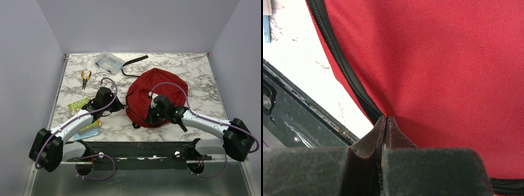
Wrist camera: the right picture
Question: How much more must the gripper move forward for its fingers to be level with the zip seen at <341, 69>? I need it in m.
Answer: 0.043 m forward.

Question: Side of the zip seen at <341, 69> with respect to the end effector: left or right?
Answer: Should be left.

